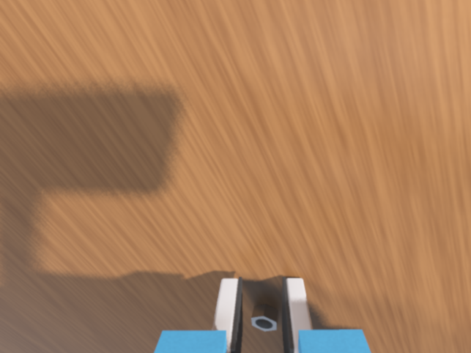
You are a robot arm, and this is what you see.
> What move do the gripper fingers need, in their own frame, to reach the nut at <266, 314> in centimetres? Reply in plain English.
Looks like 0.2 cm right, 1.0 cm down and 0.6 cm forward.
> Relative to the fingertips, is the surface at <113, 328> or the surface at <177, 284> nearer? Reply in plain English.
The surface at <177, 284> sits closer.
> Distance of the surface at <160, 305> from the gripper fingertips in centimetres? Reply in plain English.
Distance is 5.5 cm.
